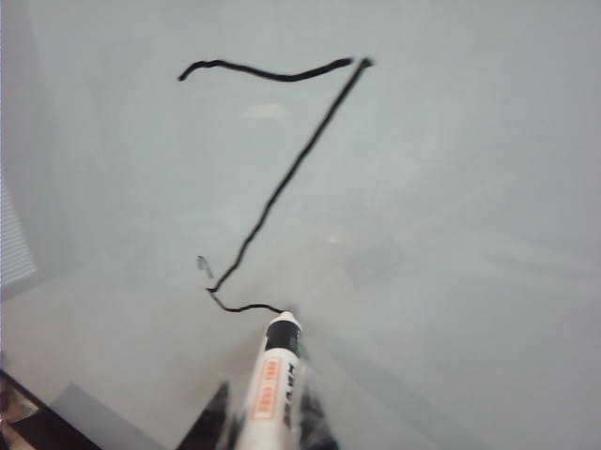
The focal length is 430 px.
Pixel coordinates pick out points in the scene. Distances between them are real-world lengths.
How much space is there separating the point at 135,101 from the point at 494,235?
16.3cm

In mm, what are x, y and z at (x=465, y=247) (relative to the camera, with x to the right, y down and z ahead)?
(52, 8, 139)

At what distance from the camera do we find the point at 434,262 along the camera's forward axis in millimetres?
147

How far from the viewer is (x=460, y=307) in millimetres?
148

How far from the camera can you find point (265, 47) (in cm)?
15.1

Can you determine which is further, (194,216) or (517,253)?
(194,216)

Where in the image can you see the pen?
(269, 382)

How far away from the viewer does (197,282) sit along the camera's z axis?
225 millimetres

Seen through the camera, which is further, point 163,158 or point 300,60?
point 163,158

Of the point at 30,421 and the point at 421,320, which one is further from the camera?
the point at 30,421

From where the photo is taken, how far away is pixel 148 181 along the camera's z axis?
21.5 cm

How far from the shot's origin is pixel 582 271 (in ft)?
0.403

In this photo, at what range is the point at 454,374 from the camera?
0.525ft

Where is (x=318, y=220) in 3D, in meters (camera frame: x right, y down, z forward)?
(0.005, -0.001, 0.167)

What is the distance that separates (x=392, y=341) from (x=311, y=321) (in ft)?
0.125

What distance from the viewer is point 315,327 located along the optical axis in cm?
19.0

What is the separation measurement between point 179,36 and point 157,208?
87 millimetres

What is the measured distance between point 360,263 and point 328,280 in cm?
1.8
